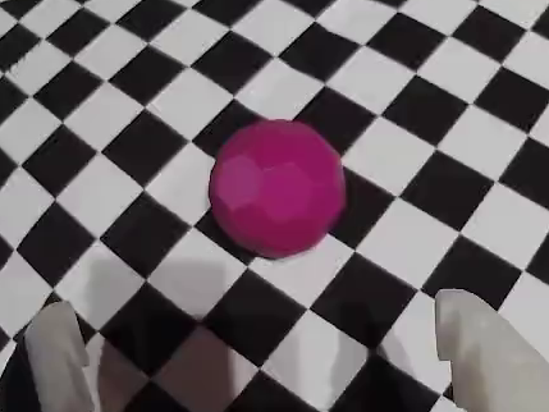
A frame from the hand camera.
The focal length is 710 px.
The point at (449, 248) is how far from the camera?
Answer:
7.2 inches
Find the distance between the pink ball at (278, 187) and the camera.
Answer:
6.4 inches
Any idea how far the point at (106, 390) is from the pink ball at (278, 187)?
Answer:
2.8 inches
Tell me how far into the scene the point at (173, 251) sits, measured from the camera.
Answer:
7.5 inches
